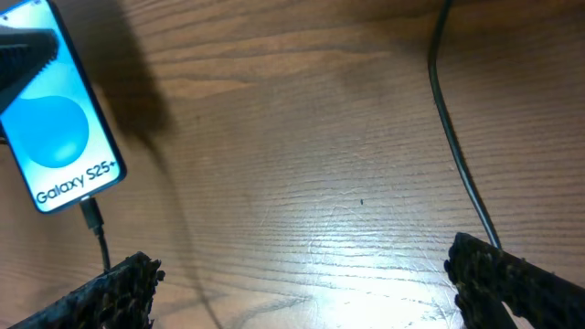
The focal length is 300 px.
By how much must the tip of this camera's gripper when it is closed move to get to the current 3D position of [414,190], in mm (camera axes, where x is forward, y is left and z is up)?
(109, -86, 16)

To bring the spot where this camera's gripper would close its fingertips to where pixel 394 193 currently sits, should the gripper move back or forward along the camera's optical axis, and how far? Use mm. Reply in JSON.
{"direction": "forward", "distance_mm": 114}

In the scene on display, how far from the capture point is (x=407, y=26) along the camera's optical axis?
0.632 ft

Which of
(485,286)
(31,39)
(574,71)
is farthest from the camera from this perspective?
(31,39)

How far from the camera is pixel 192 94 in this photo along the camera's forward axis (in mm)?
257

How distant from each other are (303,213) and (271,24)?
14.7 centimetres

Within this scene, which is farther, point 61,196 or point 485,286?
point 61,196

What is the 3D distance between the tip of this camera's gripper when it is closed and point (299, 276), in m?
0.160

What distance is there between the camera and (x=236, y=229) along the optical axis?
10.20 inches

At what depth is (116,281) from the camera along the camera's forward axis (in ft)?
0.254

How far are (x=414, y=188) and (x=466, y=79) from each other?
0.077 m

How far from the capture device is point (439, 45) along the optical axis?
18.8 cm

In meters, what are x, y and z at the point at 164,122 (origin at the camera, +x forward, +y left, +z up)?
(0.271, 0.115, 0.037)

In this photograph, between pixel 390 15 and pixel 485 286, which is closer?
pixel 485 286

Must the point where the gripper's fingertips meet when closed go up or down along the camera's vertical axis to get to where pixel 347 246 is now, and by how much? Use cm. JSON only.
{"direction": "down", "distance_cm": 2.9}

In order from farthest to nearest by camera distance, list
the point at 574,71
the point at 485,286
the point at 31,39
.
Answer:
the point at 31,39, the point at 574,71, the point at 485,286

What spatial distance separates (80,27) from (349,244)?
0.328m

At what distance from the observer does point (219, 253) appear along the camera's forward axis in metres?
0.268

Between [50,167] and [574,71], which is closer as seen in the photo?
[574,71]

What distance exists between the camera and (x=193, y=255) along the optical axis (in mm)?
280

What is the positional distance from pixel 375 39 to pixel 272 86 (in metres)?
0.081

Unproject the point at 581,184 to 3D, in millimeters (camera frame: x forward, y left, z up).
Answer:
(171, -170, -12)

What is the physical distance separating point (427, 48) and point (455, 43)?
16 millimetres

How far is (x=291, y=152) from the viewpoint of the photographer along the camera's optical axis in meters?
0.232

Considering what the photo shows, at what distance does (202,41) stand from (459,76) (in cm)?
19.6

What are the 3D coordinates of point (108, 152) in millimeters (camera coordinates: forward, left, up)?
(221, 136, 8)

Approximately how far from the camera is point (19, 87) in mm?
221
